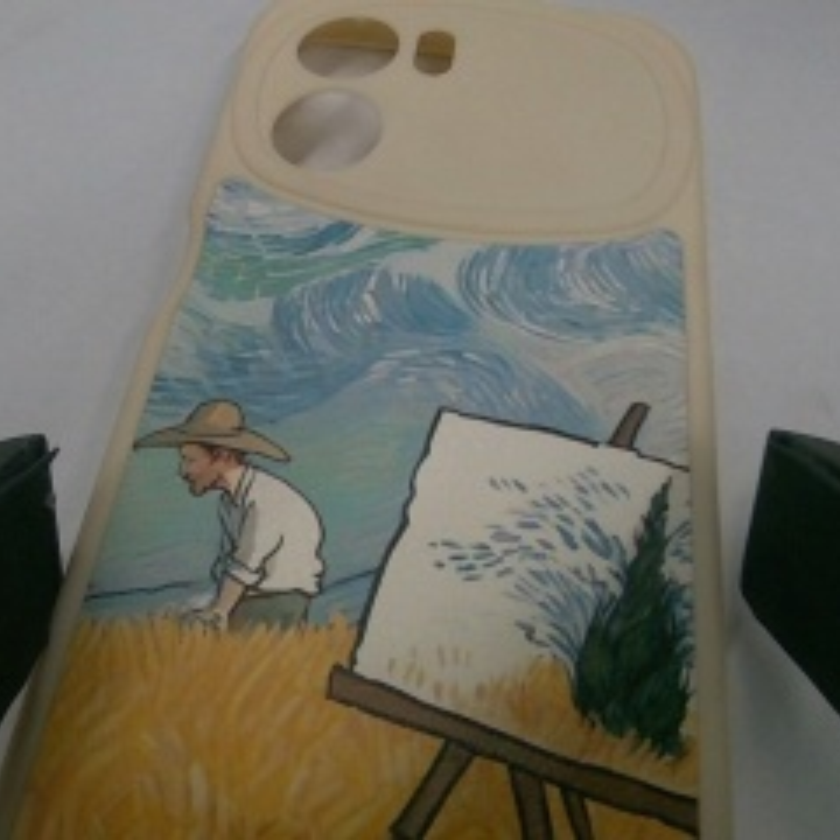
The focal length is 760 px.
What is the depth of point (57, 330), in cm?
12.6
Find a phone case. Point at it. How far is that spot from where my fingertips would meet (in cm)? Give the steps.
Where the fingertips would meet: at (385, 469), depth ≈ 11.4 cm
Phone case: at (386, 642), depth ≈ 8.8 cm
Ahead = object depth − fingertip depth = 8.8 − 11.4 = -2.6 cm
Right of the fingertips ≈ -0.2 cm
Down from the fingertips ≈ 1.8 cm
Distance = √(ahead² + right² + down²) = √((-2.6)² + (-0.2)² + 1.8²) = 3.2 cm
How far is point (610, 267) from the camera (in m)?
0.113
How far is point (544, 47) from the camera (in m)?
0.131
